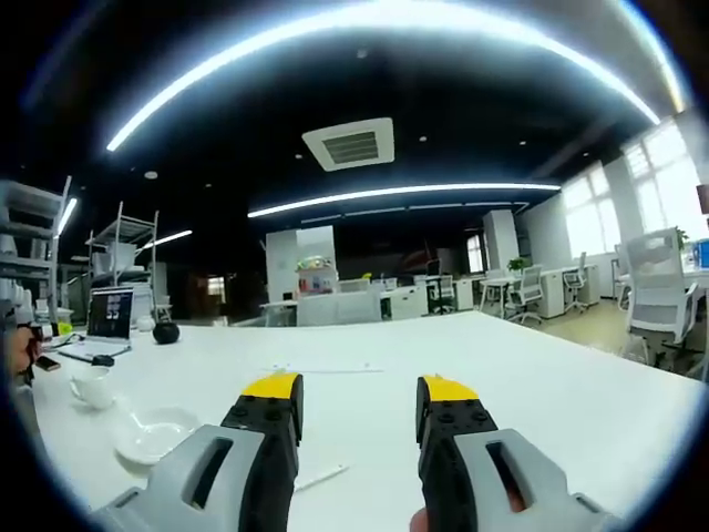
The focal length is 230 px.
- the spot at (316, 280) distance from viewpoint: 4.2 m
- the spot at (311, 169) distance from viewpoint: 3.1 m
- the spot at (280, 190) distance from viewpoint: 3.5 m
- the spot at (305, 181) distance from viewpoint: 3.4 m
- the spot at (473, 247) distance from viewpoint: 5.3 m
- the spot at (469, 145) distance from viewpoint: 2.6 m
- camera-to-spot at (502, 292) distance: 3.3 m
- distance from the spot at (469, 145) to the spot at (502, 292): 2.3 m
